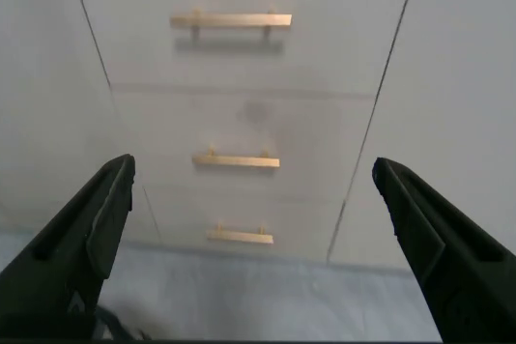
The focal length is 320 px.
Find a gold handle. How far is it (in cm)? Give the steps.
Pixel: (197, 19)
Endpoints: (170, 19), (291, 20)
Size in pixels = √((291 − 170)² + (20 − 19)²) = 121 px
Real size ≈ 14.8 cm
Depth = focal length × real size / size in pixels = 320 × 14.8 / 121 = 39.1 cm
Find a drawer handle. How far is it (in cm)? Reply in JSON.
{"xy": [259, 238], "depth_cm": 71.3}
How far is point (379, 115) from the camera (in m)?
0.465
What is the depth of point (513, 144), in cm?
47.6
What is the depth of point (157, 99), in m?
0.485
